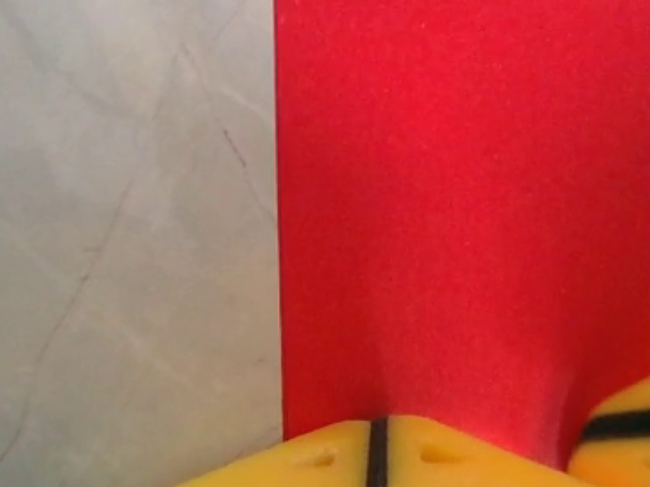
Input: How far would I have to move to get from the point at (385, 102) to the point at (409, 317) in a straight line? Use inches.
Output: 1.1 inches
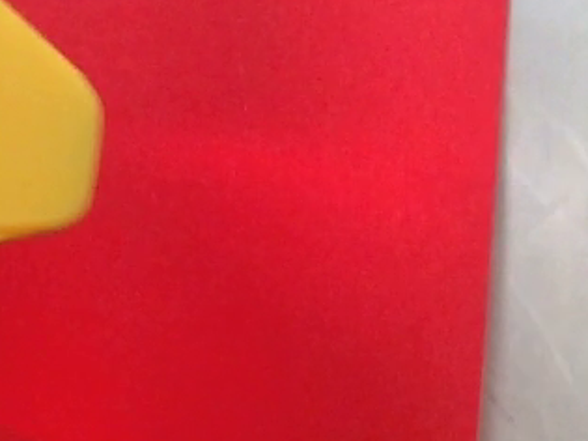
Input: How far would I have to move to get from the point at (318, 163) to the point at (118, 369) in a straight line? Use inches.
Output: 2.1 inches
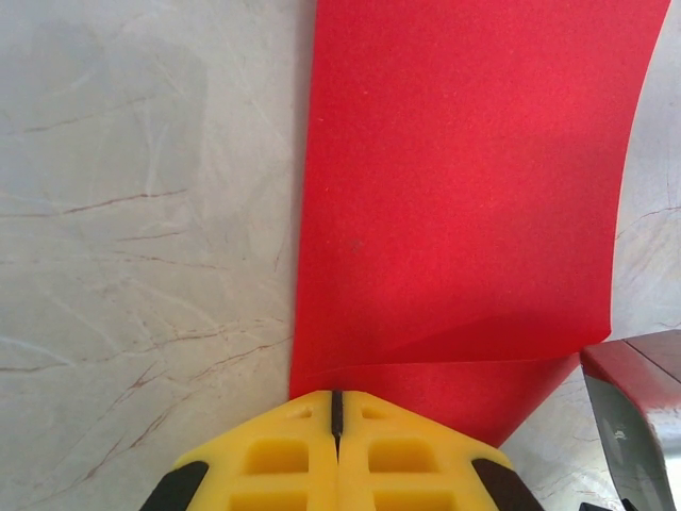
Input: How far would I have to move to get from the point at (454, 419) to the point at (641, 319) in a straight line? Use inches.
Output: 3.5 inches
